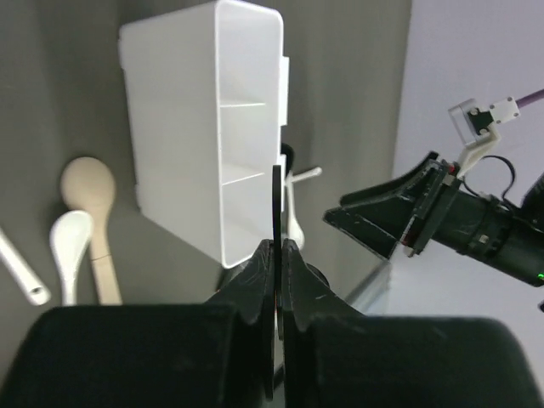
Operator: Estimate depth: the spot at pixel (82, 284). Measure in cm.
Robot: That's 24.5 centimeters.
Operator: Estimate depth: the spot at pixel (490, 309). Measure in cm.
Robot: That's 72.5 centimeters.
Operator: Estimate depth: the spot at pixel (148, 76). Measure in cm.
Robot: That's 21.1 centimeters.
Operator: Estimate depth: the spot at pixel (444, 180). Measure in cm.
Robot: That's 28.5 centimeters.
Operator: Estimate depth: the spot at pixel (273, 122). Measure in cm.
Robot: That's 21.3 centimeters.
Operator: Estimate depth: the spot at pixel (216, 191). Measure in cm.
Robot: That's 18.9 centimeters.
